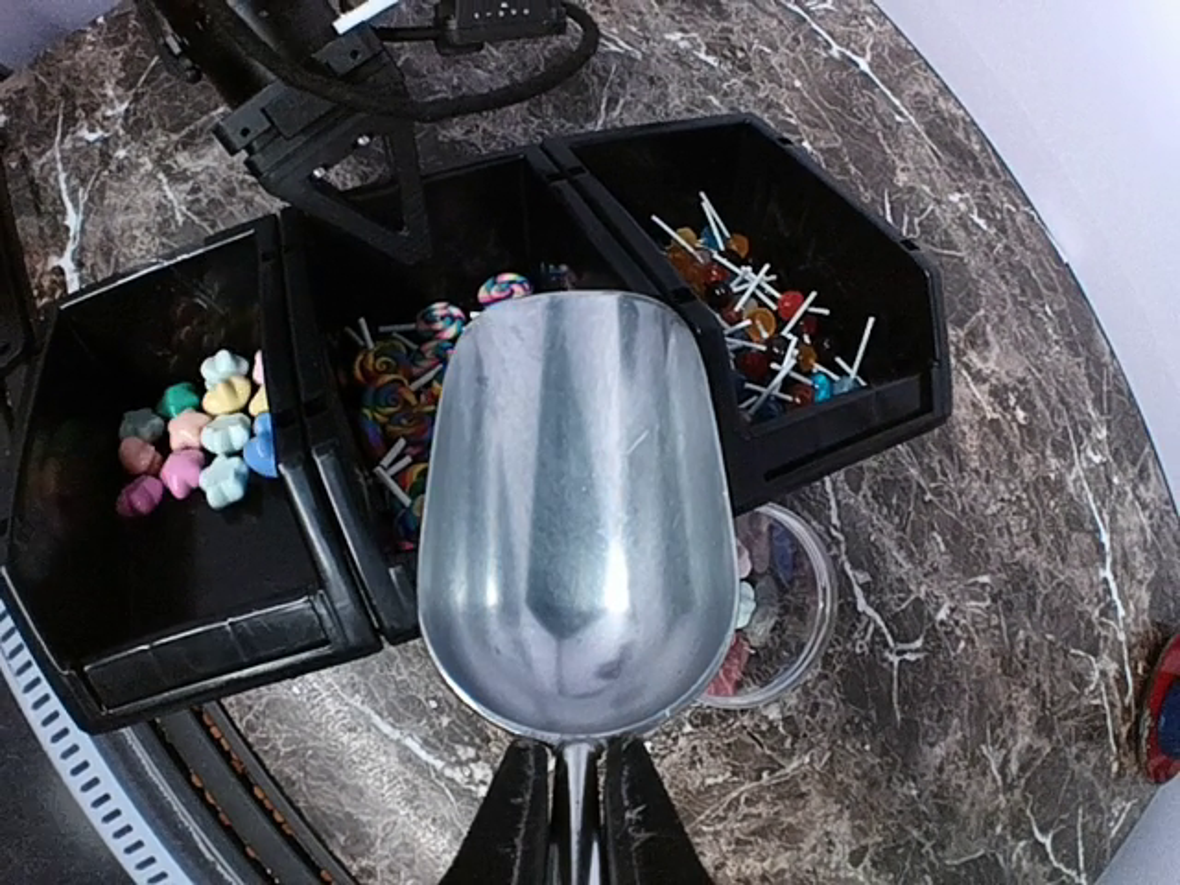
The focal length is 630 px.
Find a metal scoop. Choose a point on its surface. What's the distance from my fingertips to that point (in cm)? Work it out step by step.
Where the fingertips would meet: at (575, 763), depth ~ 9.4 cm
Metal scoop: at (579, 566), depth ~ 10.5 cm
Forward = object depth - fingertip depth = 10.5 - 9.4 = 1.1 cm
Right of the fingertips ~ 0.1 cm
Down from the fingertips ~ -3.1 cm
Total distance = sqrt(forward**2 + right**2 + down**2) = sqrt(1.1**2 + 0.1**2 + (-3.1)**2) = 3.3 cm
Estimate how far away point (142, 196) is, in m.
0.307
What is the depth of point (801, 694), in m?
0.329
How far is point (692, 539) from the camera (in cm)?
10.8
